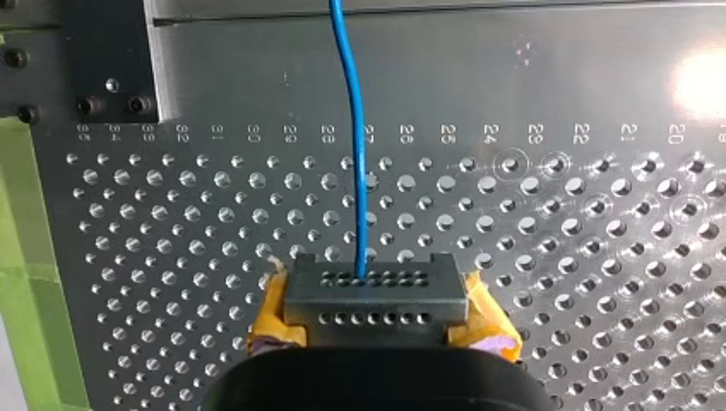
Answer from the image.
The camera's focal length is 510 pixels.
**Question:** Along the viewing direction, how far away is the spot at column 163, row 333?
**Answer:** 31.7cm

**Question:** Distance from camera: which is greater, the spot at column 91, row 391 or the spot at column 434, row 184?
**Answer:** The spot at column 91, row 391

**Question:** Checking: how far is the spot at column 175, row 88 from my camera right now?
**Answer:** 26.8cm

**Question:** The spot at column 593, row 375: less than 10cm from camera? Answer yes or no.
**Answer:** No

